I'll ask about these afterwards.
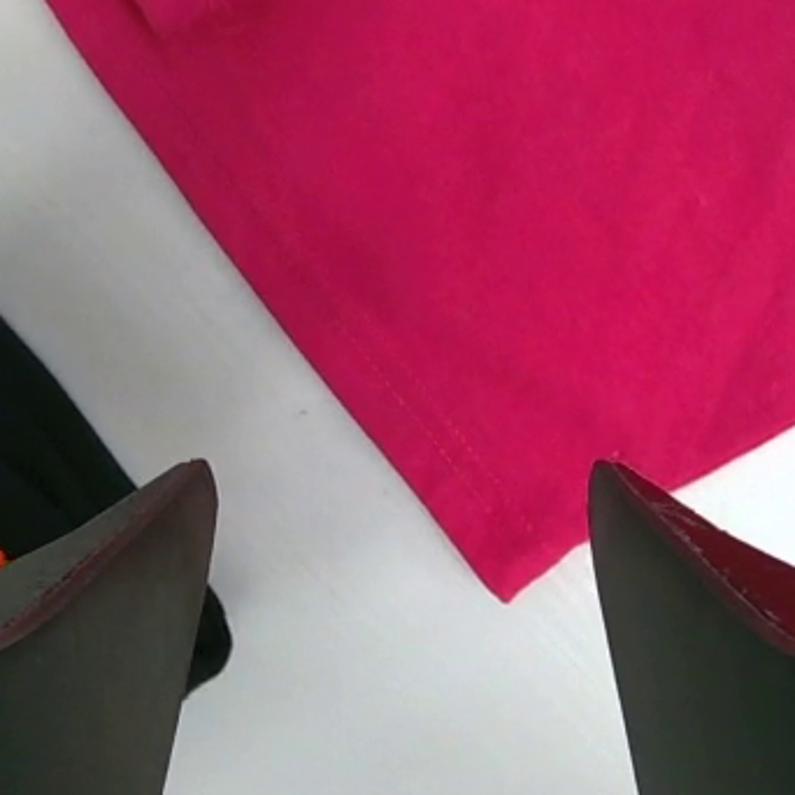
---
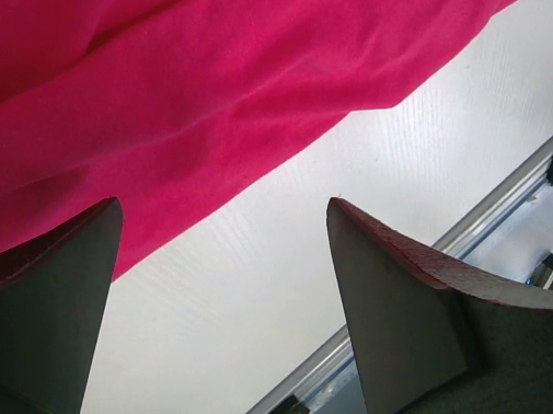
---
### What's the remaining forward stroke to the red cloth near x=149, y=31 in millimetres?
about 36 millimeters

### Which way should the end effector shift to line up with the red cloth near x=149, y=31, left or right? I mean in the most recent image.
left

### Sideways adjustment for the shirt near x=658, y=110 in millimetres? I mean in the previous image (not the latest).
right: 62 millimeters

